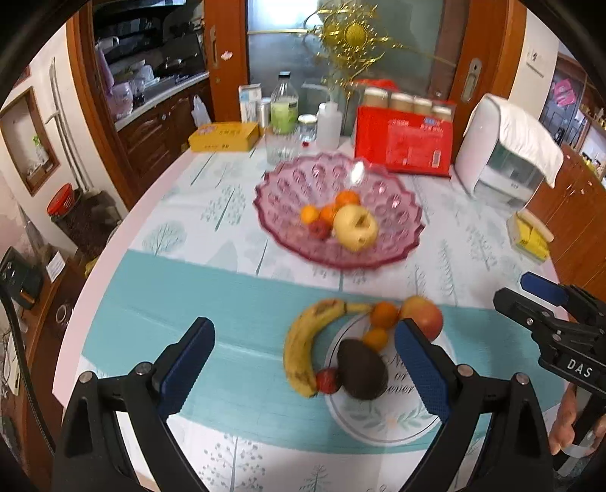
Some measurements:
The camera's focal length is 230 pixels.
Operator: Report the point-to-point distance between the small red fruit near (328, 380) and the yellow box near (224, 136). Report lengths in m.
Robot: around 0.589 m
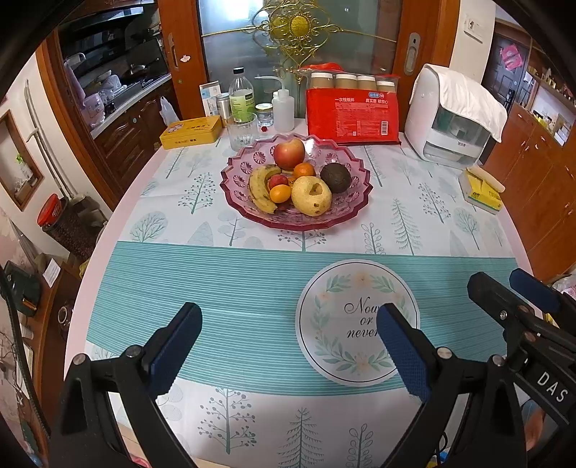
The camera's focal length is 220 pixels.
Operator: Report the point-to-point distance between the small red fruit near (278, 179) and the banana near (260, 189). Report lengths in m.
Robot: around 0.036 m
